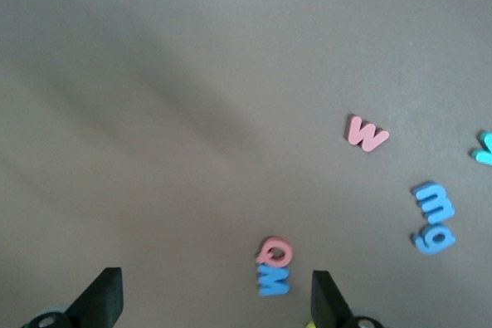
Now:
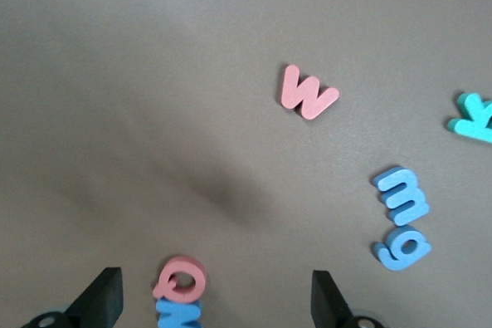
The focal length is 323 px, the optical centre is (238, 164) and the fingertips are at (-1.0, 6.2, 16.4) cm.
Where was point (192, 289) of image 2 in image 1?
[283, 259]
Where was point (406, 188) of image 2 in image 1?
[437, 198]
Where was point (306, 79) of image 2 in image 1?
[366, 125]
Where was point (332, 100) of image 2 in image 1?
[384, 139]
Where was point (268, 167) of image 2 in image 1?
[337, 181]
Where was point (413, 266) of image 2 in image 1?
[441, 253]
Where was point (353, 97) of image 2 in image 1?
[399, 135]
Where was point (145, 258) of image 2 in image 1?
[252, 237]
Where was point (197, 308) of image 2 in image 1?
[286, 271]
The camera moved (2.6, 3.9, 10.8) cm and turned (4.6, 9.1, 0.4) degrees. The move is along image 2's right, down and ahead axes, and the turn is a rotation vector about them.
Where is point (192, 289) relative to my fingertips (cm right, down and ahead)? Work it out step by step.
Same point in image 1: (283, 259)
Lens distortion: small
With the camera's turn undone = (283, 259) rotated by (-4.6, -9.1, -0.4) degrees = (233, 287)
Shift in x = 233 - 192 = 41 px
Pixels from centre = 233 - 238 = -5 px
Depth = (focal length * move right - pixels from centre * move ahead) / shift = (323 * 2.6 - (-5) * 10.8) / 41 = (839.8 - (-54)) / 41 = 893.8 / 41 = 21.8 cm
Right of the camera = (x - centre x) * depth / focal length = (192 - 238) * 21.8 / 323 = -3.1 cm
Down from the camera = (y - centre y) * depth / focal length = (289 - 164) * 21.8 / 323 = 8.4 cm
Offset = (right, down, depth) - fingertips = (-3.1, 8.4, 21.8) - (-1.0, 6.2, 16.4) = (-2.1, 2.2, 5.4) cm
If I closed now, would that point be between the fingertips? no
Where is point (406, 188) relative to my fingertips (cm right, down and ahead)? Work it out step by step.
Same point in image 1: (437, 198)
Lens distortion: small
With the camera's turn undone = (437, 198) rotated by (-4.6, -9.1, -0.4) degrees = (374, 220)
Shift in x = 374 - 406 = -32 px
Pixels from centre = 374 - 238 = 136 px
Depth = (focal length * move right - pixels from centre * move ahead) / shift = (323 * 2.6 - 136 * 10.8) / (-32) = (839.8 - 1468.8) / (-32) = -629 / (-32) = 19.7 cm
Right of the camera ~ 10.4 cm
Down from the camera ~ 1.5 cm
Offset = (right, down, depth) - fingertips = (10.4, 1.5, 19.7) - (-1.0, 6.2, 16.4) = (11.4, -4.7, 3.3) cm
If I closed now, would that point be between the fingertips? no
